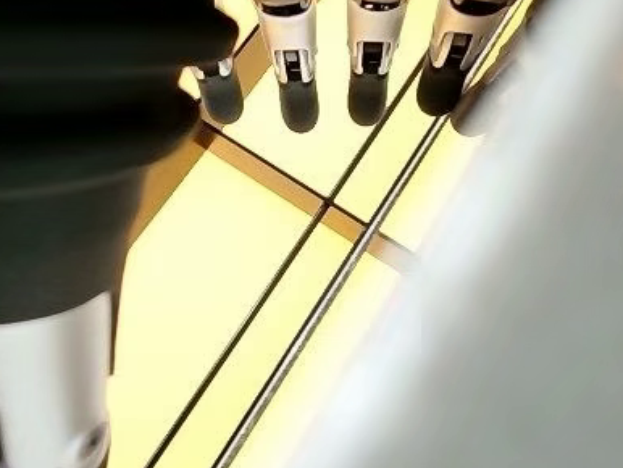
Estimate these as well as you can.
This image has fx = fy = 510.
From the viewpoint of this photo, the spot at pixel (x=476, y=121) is 151 mm away.
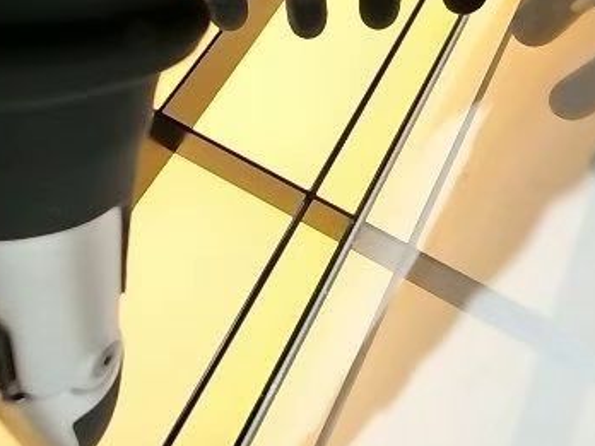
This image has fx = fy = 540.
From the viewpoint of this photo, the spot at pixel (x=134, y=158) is 65 mm away.
